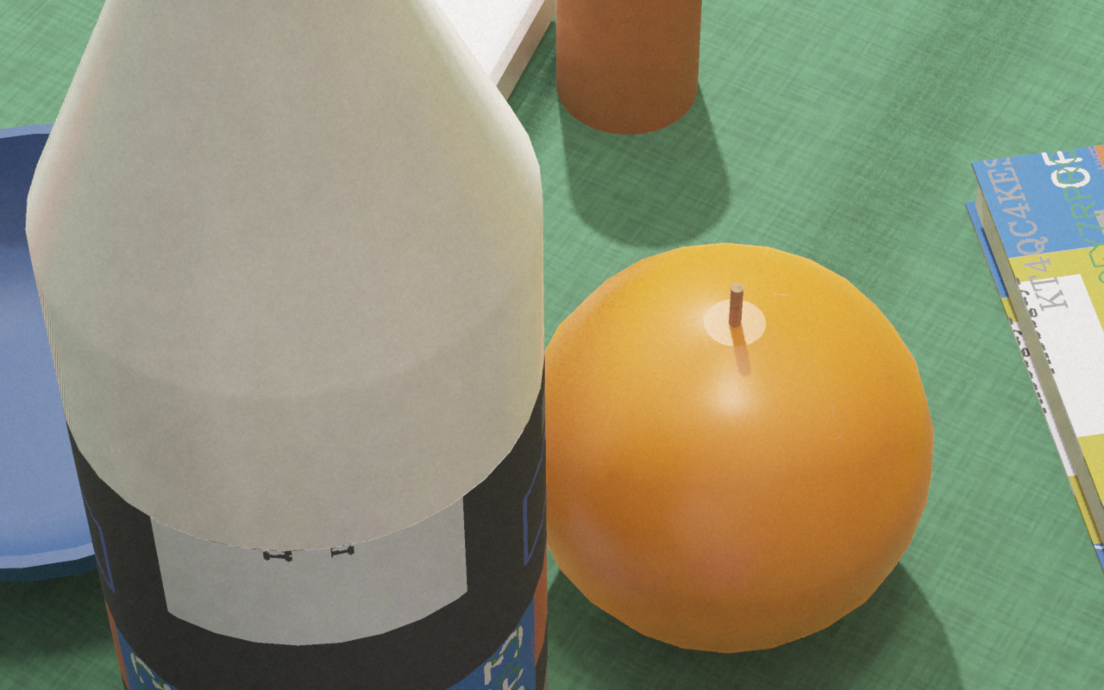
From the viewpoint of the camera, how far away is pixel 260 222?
0.373m

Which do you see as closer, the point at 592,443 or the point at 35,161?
the point at 592,443

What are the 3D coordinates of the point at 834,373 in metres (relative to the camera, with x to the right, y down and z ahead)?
(0.054, 0.005, 0.535)

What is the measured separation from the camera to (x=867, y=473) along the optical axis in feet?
1.751

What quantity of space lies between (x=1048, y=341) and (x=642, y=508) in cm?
13.0

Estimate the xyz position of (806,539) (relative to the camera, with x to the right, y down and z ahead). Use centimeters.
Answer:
(4.9, 3.7, 53.1)

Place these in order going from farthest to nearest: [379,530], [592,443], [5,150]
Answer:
1. [5,150]
2. [592,443]
3. [379,530]

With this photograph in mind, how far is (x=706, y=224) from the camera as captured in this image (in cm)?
66.0

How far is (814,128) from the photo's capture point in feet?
2.232

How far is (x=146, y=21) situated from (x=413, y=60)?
3.6 cm

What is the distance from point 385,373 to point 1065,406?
0.838ft

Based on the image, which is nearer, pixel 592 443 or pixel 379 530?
pixel 379 530

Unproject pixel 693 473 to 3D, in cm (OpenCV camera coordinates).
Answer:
(2.7, 2.4, 52.7)

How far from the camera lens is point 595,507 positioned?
1.761 feet

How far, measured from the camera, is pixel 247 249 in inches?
14.77

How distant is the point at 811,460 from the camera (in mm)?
528

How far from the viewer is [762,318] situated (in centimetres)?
53.8

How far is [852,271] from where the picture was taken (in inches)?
25.58

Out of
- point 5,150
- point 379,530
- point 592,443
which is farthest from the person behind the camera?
point 5,150

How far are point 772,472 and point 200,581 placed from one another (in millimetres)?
141

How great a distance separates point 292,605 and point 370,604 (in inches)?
0.47

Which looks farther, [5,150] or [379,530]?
[5,150]

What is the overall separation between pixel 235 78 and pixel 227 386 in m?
0.046
